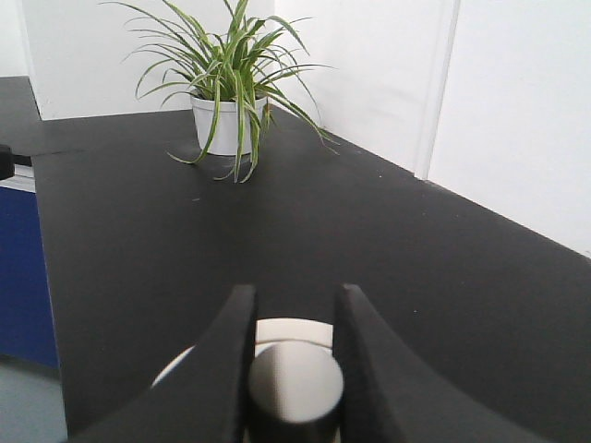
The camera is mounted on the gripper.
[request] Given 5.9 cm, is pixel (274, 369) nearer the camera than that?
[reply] nope
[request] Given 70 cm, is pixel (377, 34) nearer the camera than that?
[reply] nope
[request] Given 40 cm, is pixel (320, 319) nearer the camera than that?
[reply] nope
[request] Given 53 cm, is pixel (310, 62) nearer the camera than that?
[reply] nope
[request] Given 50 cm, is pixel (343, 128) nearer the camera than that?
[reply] nope
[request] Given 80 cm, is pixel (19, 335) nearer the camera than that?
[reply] nope
